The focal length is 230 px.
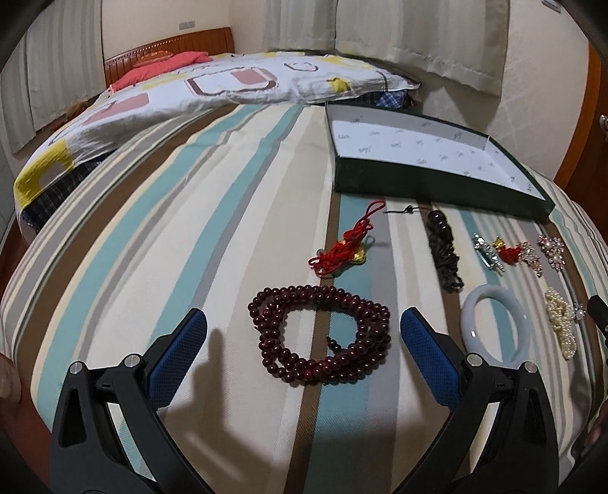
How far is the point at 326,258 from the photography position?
5.72 inches

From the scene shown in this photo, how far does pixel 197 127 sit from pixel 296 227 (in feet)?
0.973

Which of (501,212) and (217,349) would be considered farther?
(501,212)

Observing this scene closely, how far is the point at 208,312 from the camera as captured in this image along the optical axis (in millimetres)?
125

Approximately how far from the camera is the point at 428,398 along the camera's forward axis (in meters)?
0.092

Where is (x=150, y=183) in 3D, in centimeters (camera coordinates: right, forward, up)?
(-17.3, 21.6, 6.9)

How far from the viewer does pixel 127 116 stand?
1.149 feet

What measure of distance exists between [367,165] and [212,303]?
15.4 centimetres

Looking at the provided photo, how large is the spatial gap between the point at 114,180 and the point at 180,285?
0.760 feet

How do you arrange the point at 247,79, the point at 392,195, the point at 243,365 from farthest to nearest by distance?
1. the point at 247,79
2. the point at 392,195
3. the point at 243,365

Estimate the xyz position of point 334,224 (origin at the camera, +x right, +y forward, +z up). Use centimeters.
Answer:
(2.3, 17.6, 1.6)

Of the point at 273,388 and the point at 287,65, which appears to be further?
the point at 287,65

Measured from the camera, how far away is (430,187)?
0.191 m

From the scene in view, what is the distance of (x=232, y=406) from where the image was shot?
0.297 ft

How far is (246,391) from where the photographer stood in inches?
3.81

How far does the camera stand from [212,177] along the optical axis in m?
0.218

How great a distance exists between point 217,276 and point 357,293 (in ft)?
0.288
